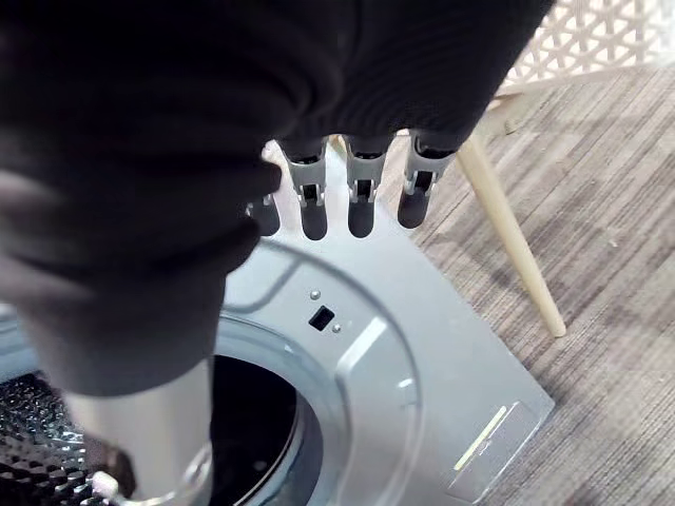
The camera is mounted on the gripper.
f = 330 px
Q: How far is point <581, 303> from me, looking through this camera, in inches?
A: Close to 21.2 in.
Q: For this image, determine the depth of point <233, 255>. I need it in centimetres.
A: Depth: 6.7 cm.
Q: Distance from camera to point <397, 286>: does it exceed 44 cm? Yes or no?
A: No.
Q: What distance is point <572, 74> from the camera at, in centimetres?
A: Close to 21.3 cm.
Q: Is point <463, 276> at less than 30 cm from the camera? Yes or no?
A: No.
